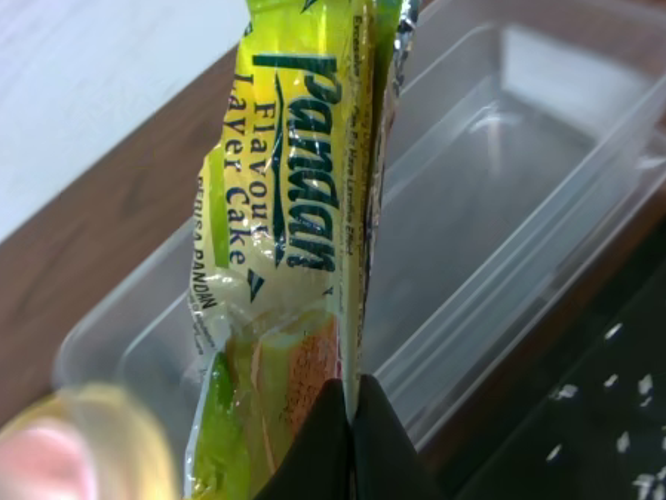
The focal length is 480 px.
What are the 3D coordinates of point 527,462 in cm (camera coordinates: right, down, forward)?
(9.5, 10.4, 23.4)

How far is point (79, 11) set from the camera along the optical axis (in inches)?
16.18

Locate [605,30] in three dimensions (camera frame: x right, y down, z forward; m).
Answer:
(0.137, -0.110, 0.235)

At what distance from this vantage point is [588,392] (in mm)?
239

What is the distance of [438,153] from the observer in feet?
1.110

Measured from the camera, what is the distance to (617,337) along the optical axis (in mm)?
246

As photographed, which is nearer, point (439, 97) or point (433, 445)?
point (433, 445)

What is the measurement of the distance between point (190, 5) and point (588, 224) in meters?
0.406

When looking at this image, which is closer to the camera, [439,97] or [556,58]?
[556,58]

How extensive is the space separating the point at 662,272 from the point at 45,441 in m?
0.360

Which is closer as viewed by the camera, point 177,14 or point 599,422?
point 599,422

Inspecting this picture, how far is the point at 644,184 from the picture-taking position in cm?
27.7

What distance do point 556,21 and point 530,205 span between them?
0.105 meters

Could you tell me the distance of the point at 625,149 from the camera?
0.209 meters

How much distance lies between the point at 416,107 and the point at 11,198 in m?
0.396

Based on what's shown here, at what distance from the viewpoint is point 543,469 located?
0.230 m

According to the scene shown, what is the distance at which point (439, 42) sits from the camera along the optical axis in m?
0.285
